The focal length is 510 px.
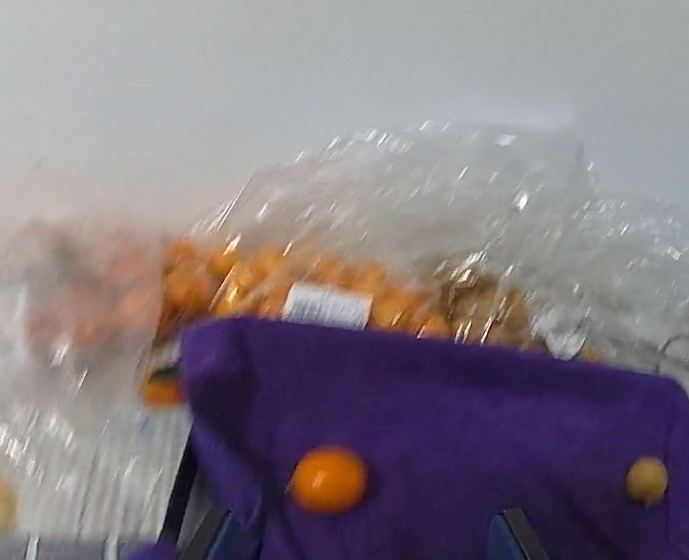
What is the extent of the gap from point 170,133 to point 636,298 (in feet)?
1.36

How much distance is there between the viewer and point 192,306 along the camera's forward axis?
34.5 centimetres

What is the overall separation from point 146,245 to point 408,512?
24.6cm

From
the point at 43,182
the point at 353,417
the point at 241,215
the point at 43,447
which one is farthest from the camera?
the point at 43,182

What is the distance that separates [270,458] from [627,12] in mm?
442

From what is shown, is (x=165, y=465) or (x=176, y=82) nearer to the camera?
(x=165, y=465)

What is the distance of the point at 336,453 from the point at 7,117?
0.37 m

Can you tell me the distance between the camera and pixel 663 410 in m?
0.31

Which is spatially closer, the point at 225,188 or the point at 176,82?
the point at 176,82

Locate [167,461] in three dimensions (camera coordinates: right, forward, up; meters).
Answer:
(-0.098, 0.255, -0.095)

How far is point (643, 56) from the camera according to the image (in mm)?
369

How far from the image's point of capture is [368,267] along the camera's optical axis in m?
0.37

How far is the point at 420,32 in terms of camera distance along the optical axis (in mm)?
357

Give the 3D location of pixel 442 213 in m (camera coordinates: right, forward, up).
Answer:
(0.074, 0.387, 0.052)

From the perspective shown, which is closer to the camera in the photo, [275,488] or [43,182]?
[275,488]

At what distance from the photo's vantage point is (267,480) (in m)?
0.24

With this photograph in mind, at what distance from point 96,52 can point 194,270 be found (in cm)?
19.2

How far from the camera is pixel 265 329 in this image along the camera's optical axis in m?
0.31

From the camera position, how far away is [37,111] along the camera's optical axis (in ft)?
1.14

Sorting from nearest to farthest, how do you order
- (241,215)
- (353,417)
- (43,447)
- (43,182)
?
(43,447) < (353,417) < (241,215) < (43,182)

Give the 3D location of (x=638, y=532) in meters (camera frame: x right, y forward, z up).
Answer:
(0.175, 0.238, -0.140)

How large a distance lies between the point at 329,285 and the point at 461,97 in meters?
0.19

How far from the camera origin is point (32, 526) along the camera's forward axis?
7.97 inches
